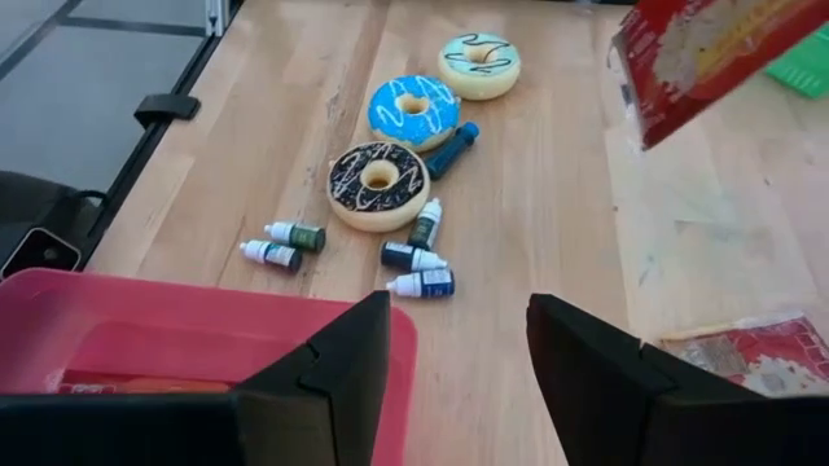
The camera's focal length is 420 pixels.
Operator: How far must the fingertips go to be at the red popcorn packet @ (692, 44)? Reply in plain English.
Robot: My estimate: 0.228 metres.
